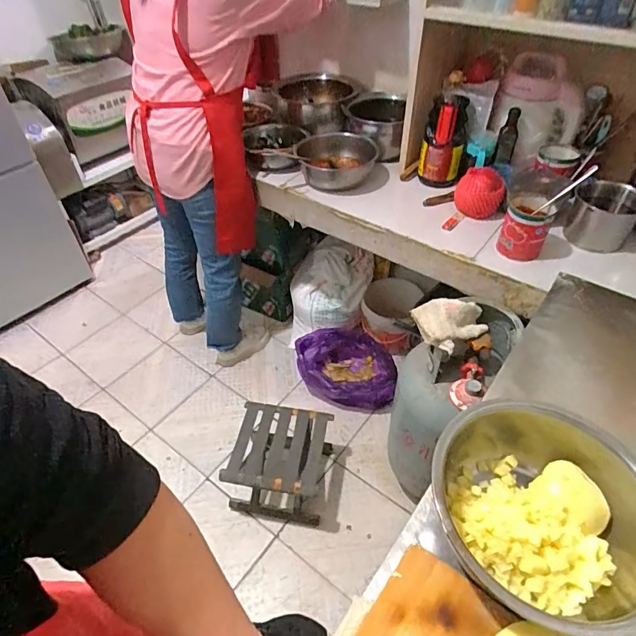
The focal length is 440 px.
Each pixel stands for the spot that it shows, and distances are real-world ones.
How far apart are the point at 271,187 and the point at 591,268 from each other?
0.93 meters

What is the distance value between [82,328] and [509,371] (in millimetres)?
1985

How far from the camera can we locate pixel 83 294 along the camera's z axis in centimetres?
218.4

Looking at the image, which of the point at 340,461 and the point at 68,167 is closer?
the point at 340,461

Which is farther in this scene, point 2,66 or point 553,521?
point 2,66

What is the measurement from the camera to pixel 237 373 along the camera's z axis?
1.78 metres

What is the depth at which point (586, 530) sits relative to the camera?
1.746 ft

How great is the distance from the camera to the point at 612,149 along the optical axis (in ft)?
3.98

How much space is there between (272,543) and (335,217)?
0.97 meters

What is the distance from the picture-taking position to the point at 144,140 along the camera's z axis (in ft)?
4.16

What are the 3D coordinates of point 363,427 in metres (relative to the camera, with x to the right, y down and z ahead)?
(0.164, 0.395, 1.568)

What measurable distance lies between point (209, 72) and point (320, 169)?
39.9cm

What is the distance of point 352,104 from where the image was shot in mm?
1427

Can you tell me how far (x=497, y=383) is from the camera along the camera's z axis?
77.1 centimetres

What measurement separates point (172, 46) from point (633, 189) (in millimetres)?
1231

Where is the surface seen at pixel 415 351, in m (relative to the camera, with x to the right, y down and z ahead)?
(0.260, 0.090, 1.163)

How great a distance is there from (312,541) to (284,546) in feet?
0.27

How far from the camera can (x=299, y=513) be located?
4.491 ft

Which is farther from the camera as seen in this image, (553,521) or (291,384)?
(291,384)

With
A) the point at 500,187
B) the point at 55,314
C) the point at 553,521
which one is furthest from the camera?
the point at 55,314

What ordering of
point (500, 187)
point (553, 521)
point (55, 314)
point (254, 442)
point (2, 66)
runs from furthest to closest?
point (55, 314) > point (2, 66) > point (254, 442) > point (500, 187) > point (553, 521)

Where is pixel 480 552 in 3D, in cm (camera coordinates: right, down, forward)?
(19.7, 28.4, 52.8)

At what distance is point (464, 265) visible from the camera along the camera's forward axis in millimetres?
1064
